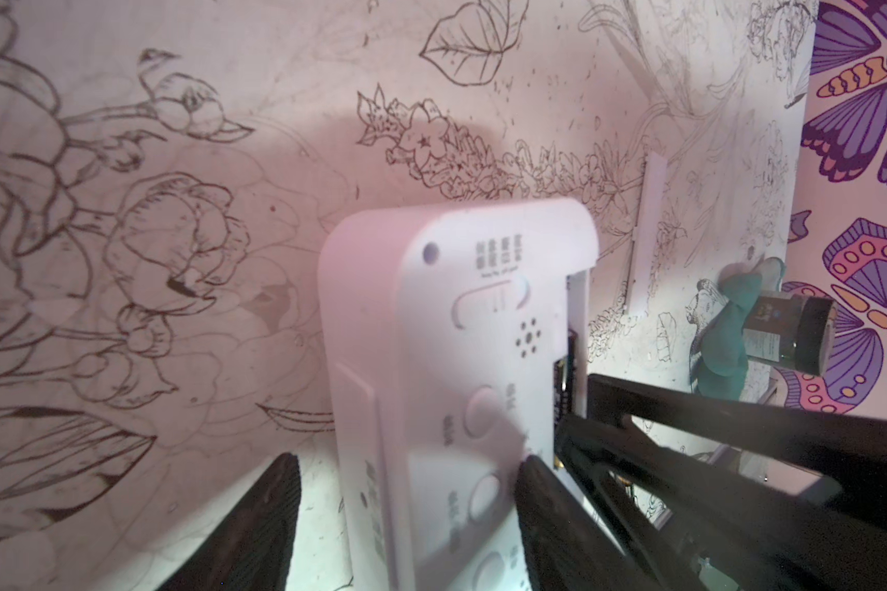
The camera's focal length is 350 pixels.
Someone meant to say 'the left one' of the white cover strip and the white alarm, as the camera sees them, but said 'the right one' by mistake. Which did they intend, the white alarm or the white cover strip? the white alarm
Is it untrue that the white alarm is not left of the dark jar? yes
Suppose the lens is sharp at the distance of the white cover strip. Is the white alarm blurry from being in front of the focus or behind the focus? in front of the focus
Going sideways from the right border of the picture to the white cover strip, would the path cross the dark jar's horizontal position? yes
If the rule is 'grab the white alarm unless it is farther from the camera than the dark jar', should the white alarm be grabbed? yes
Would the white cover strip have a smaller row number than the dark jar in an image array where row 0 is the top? yes
